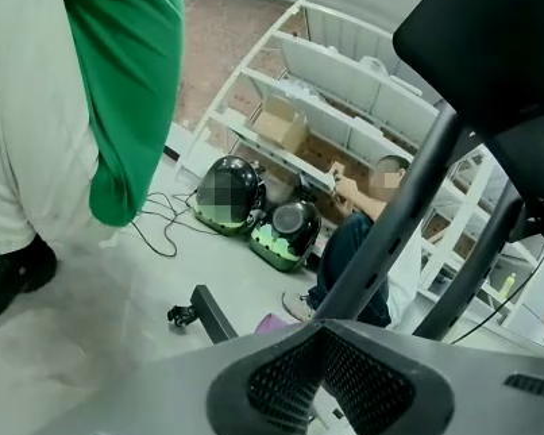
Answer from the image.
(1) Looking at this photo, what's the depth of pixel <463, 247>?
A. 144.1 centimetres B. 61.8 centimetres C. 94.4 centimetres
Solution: A
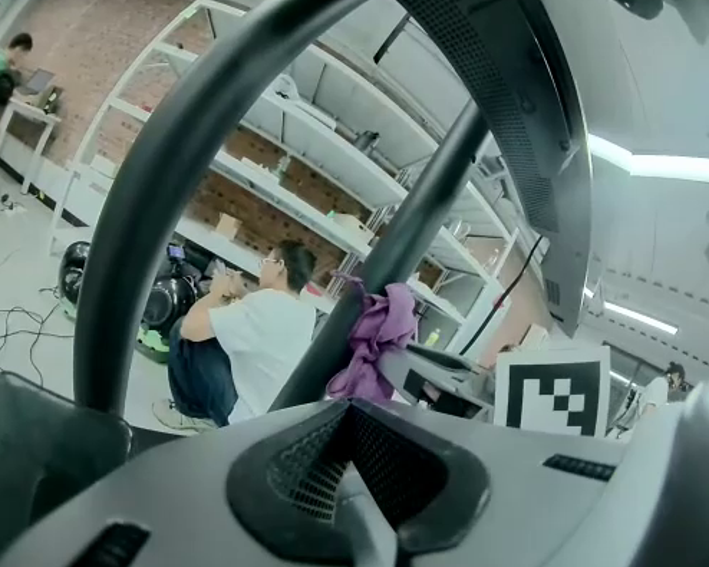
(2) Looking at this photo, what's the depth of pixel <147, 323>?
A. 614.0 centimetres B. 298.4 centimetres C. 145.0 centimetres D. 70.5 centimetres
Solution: D
